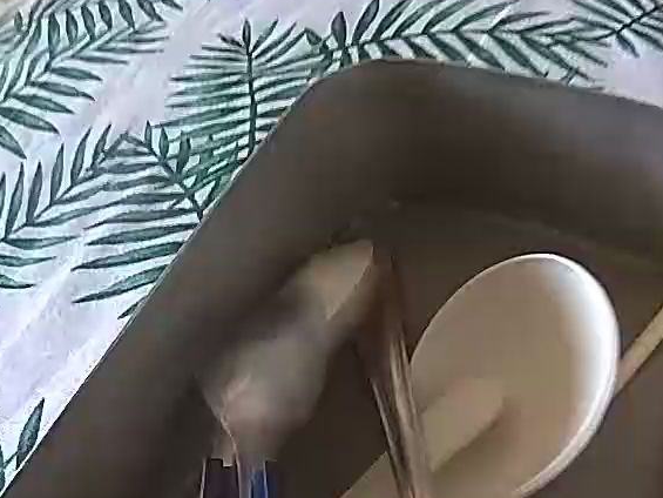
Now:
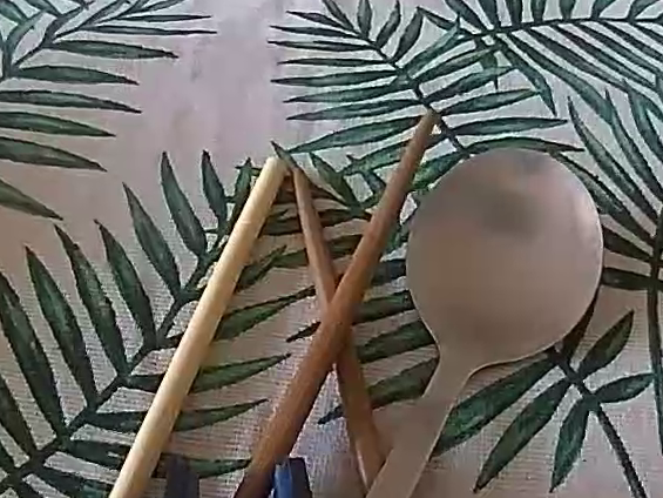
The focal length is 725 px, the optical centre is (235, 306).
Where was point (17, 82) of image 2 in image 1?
out of view
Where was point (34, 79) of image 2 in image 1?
out of view
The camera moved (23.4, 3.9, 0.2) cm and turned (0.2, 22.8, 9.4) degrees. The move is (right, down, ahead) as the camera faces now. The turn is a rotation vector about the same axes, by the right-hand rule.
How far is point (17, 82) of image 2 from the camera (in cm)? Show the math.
In image 1: out of view, so can't triangulate
Depth: about 20.3 cm
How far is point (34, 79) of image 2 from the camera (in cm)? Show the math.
In image 1: out of view, so can't triangulate
Depth: about 20.3 cm
